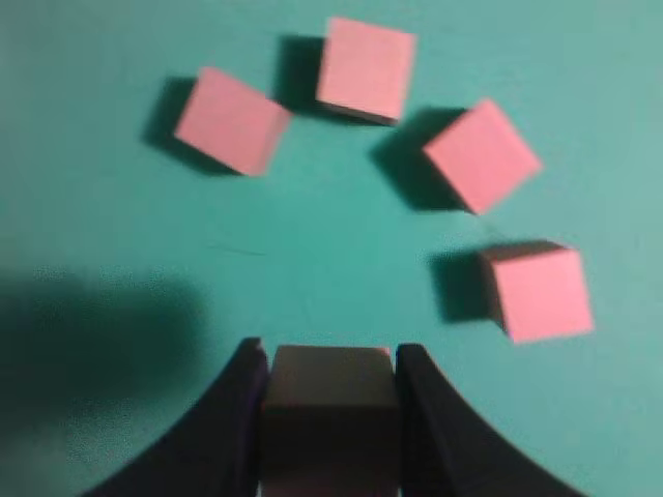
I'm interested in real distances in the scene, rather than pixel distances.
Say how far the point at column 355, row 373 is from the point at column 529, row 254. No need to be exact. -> 11 cm
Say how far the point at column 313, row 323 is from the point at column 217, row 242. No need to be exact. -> 6 cm
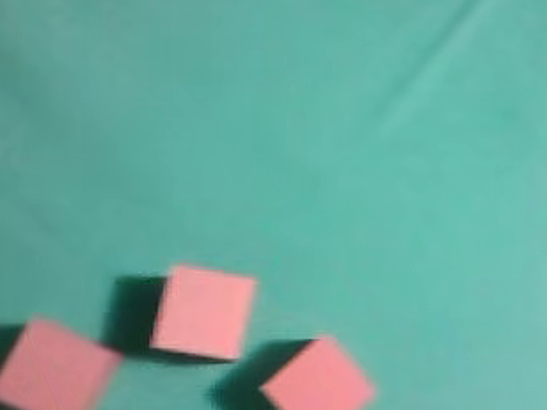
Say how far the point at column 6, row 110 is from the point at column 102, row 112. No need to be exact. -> 4 cm
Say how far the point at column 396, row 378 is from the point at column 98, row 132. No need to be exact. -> 15 cm
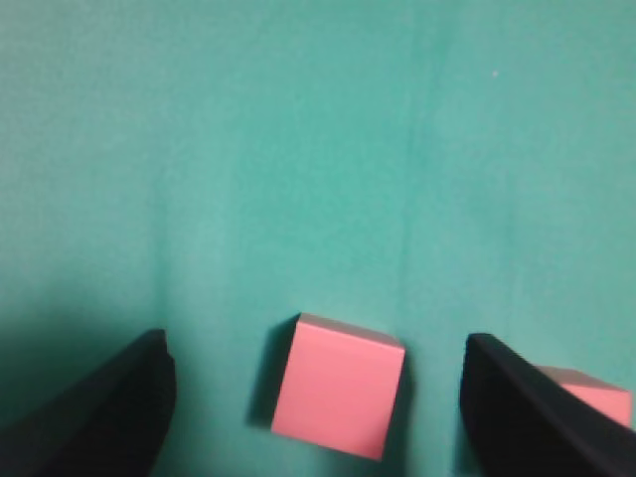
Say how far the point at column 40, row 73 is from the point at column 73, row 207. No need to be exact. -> 5 cm
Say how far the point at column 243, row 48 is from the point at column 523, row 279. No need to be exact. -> 13 cm
